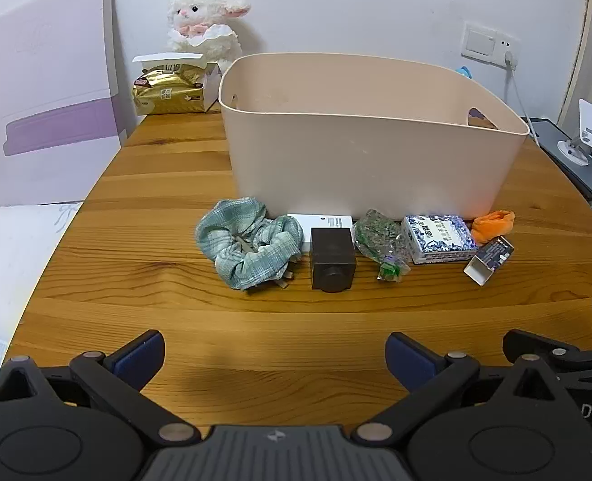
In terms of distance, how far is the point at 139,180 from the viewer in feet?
1.226

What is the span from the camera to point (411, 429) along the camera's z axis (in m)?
0.061

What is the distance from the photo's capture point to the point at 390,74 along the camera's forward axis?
0.393m

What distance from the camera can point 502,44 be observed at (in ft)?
1.997

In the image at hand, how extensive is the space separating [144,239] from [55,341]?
0.131m

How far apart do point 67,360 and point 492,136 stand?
392mm

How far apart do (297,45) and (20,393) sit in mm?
754

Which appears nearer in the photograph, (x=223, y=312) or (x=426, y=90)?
(x=223, y=312)

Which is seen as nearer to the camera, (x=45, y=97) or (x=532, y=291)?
(x=532, y=291)

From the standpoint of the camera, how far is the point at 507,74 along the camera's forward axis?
668 millimetres

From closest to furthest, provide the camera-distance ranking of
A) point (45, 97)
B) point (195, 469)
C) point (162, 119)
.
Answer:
point (195, 469) < point (162, 119) < point (45, 97)

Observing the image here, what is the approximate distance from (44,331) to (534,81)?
110.3 centimetres

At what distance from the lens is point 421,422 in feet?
0.208

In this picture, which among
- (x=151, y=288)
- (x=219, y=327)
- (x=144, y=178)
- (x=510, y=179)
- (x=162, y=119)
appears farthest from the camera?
(x=162, y=119)

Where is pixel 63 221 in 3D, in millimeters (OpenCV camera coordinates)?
(-563, -50, 678)

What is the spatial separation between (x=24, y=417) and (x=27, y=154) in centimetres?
89.1

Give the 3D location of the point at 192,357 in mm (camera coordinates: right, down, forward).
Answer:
(-73, 83, 221)

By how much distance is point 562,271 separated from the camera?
28.9 cm

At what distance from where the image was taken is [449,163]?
10.39 inches

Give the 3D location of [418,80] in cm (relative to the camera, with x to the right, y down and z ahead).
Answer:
(16.7, -21.5, 39.6)

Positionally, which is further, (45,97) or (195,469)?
(45,97)

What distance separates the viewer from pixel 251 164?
26.8 centimetres

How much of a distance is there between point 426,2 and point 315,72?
17.55 inches
